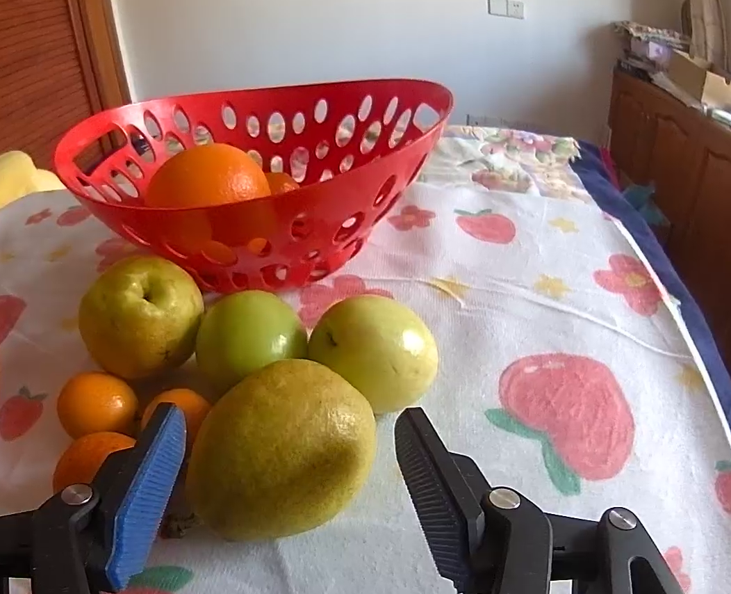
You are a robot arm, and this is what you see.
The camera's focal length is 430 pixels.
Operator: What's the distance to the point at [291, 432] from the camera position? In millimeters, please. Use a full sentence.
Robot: The range from the camera to the point at [291, 432] is 119 millimeters.
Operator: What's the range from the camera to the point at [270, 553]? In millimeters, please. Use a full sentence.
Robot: The z-distance from the camera to the point at [270, 553] is 134 millimeters.
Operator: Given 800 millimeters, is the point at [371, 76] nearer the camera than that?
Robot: no
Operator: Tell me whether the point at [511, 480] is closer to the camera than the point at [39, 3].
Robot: yes
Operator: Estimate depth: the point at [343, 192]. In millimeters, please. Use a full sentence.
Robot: The estimated depth of the point at [343, 192] from the camera is 180 millimeters.
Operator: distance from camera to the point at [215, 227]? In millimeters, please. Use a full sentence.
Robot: In this image, the depth of the point at [215, 227] is roughly 168 millimeters.
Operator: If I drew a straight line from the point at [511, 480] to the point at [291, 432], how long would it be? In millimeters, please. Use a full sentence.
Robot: The point at [511, 480] and the point at [291, 432] sit about 100 millimeters from each other.
